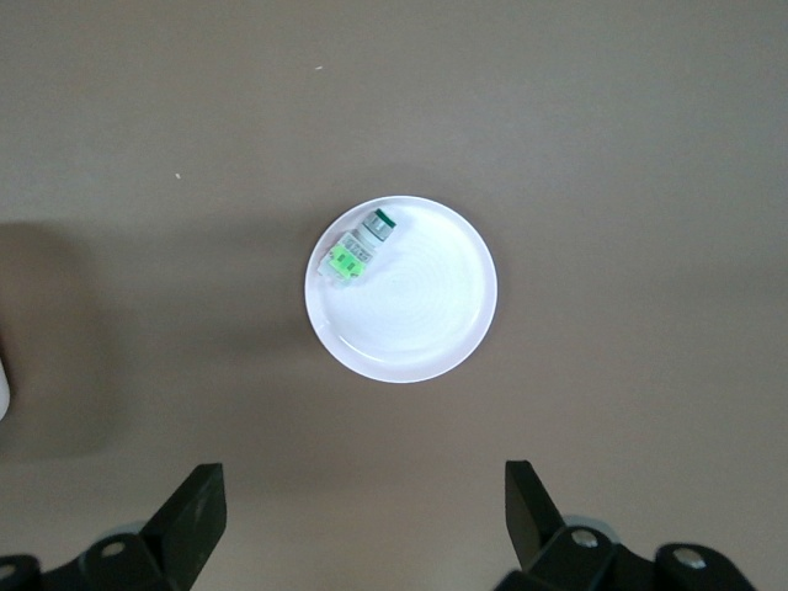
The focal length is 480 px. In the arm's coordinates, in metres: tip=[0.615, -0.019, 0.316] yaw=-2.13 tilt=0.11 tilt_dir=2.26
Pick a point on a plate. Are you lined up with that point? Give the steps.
Plate: at (409, 319)
Where the gripper would land: (393, 288)
Offset right in the picture ≈ 0.016 m
Offset up in the picture ≈ -0.031 m
Picture right, in the arm's axes = (cos(yaw), sin(yaw)) = (cos(-2.13), sin(-2.13)) = (-0.531, -0.848)
Picture up, in the arm's axes = (-sin(yaw), cos(yaw)) = (0.848, -0.531)
Move = offset right * picture right + offset up * picture up = 0.016 * (-0.531, -0.848) + (-0.031) * (0.848, -0.531) = (-0.035, 0.003) m
New position = tip + move = (0.615, -0.019) + (-0.035, 0.003) = (0.580, -0.016) m
Length of the move = sqrt((-0.035)^2 + 0.003^2) = 0.035 m
Lined up (within 0.02 m)? 0.035 >= 0.02, so no
